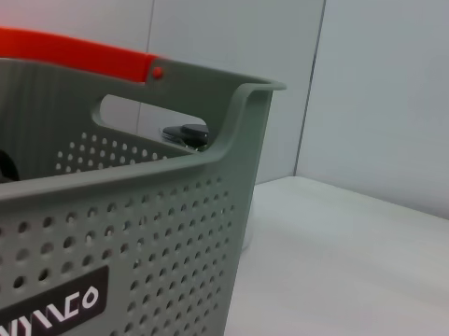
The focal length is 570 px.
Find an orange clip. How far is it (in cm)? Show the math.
Position in the image: (64, 48)
Edges: (64, 65), (68, 37)
Size in the image = sqrt((68 - 64)^2 + (65 - 37)^2) = 28 px
Physical size ≈ 2.3 cm
Distance = focal length * physical size / size in the image = 570 * 2.3 / 28 = 46.8 cm
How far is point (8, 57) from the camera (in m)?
0.454
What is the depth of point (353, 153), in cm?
92.4
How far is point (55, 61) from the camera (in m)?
0.465
